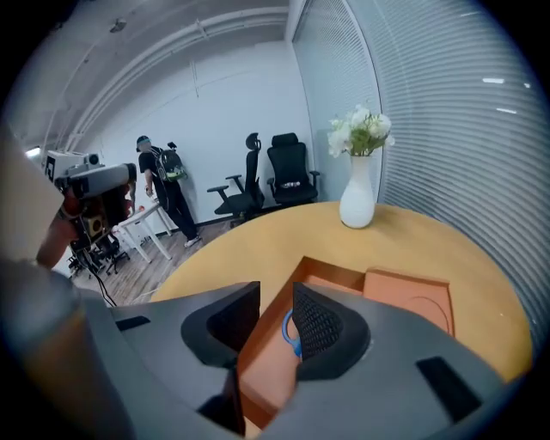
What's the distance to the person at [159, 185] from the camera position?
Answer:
Approximately 1.37 m
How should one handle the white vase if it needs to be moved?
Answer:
It should be grasped steadily around its body and kept upright so that the flowers and any water inside do not spill.
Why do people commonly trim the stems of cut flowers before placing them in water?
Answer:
Trimming the stems exposes fresh tissue, which helps the flowers absorb water and last longer.
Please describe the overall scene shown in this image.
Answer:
The photograph shows an office-like room with white walls, window blinds and black office chairs, seen through a fisheye lens. In the foreground, a gripper is positioned over a round wooden table, while a person wearing a backpack stands in the background.
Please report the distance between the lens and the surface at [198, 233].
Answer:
Approximately 2.06 m
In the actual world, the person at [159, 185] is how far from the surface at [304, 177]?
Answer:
Approximately 2.02 m
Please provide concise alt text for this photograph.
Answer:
A wide-angle view from a gripper shows its dark jaws above an orange-brown box on a round wooden table in an office.
